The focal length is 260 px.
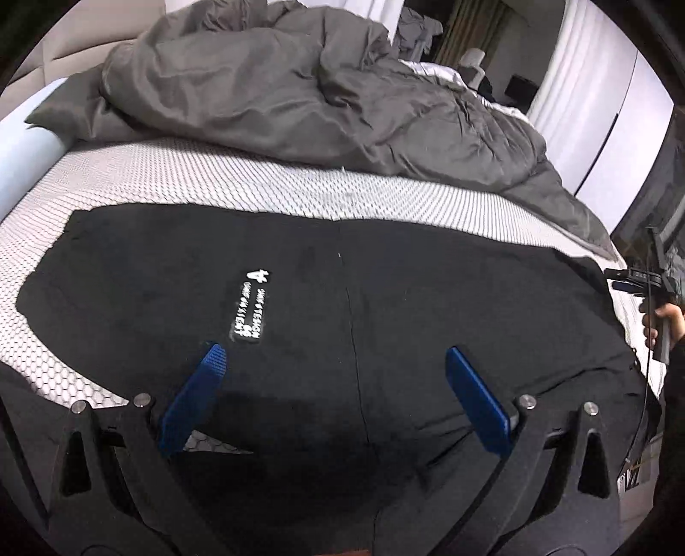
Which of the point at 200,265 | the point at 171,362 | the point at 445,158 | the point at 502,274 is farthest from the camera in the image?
the point at 445,158

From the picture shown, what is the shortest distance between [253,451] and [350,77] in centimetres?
59.1

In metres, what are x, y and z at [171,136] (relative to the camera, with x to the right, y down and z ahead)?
(-0.306, -0.251, 0.377)

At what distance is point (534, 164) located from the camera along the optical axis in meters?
0.515

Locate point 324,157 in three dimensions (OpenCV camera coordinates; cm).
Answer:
(-1.7, -18.0, 39.5)

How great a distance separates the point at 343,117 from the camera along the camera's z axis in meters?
0.396

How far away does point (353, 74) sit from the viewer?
1.446 ft

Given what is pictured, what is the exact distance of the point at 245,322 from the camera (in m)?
0.193

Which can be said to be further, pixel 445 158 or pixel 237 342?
pixel 445 158

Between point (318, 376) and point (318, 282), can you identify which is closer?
point (318, 376)

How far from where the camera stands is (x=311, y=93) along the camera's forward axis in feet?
1.351

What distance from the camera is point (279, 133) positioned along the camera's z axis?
36.3 cm

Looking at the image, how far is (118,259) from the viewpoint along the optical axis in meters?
0.196

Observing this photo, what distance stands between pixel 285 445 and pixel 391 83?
0.635m

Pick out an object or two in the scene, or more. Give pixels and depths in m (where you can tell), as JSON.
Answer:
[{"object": "black pants", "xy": [385, 308], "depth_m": 0.232}, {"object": "pale blue pillow", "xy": [22, 158]}, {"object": "bed", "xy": [214, 180], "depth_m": 0.340}, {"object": "rumpled dark grey duvet", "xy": [308, 94], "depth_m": 0.408}]

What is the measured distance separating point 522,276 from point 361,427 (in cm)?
30.5

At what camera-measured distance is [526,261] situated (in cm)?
32.5

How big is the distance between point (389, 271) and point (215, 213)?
0.657 ft
